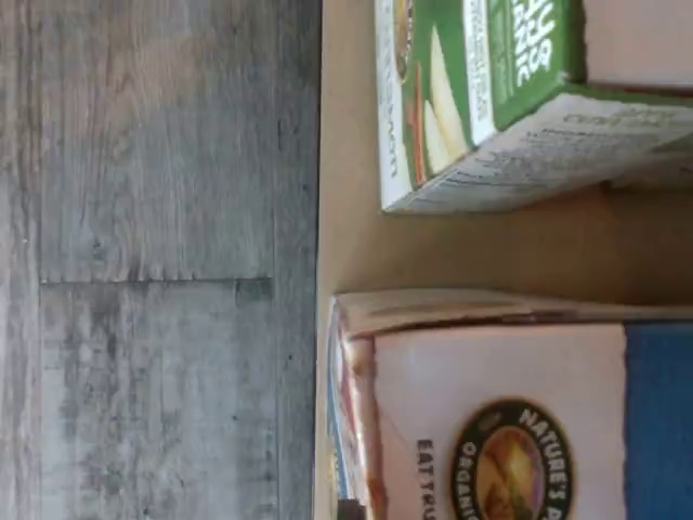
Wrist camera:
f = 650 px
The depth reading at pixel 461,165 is eighteen centimetres.
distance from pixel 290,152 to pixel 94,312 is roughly fifteen centimetres
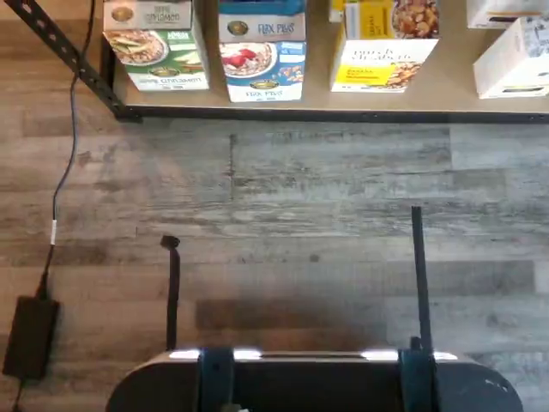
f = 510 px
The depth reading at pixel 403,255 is ninety-seven centimetres.
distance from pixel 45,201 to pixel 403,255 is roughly sixty-eight centimetres
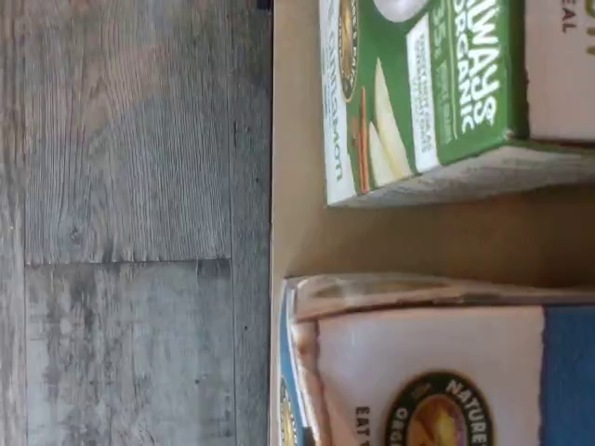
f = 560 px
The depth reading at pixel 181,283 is thirty-seven centimetres.
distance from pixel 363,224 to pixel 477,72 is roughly nineteen centimetres
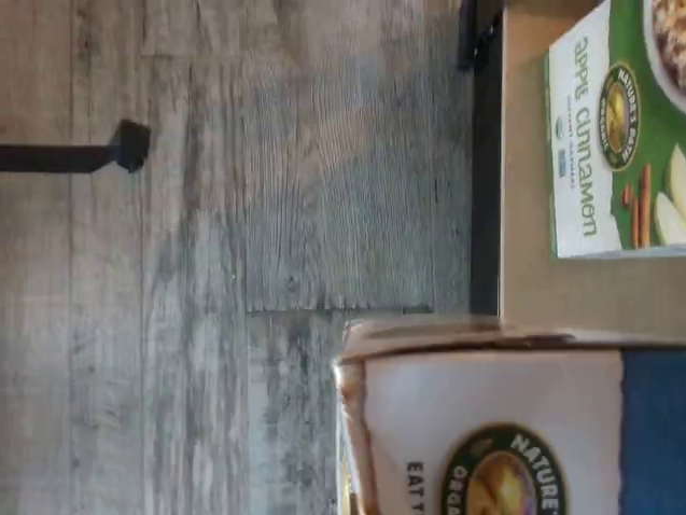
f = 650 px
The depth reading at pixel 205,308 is forty-five centimetres.
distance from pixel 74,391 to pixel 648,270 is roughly thirty-eight centimetres
